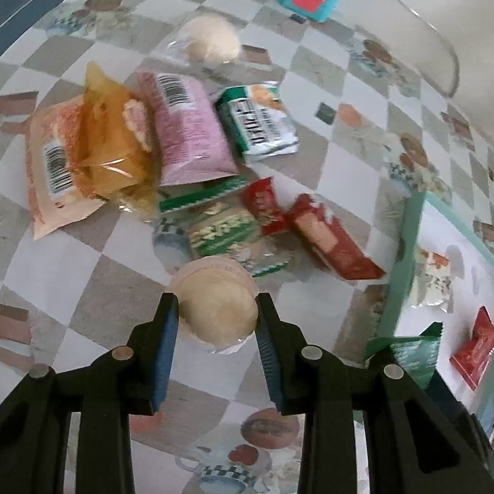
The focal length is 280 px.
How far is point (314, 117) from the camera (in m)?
0.241
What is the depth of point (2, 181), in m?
0.182
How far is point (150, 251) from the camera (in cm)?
19.2
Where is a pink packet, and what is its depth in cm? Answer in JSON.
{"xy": [192, 142], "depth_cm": 17.3}
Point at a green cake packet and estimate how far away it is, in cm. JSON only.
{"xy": [414, 353], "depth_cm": 12.2}
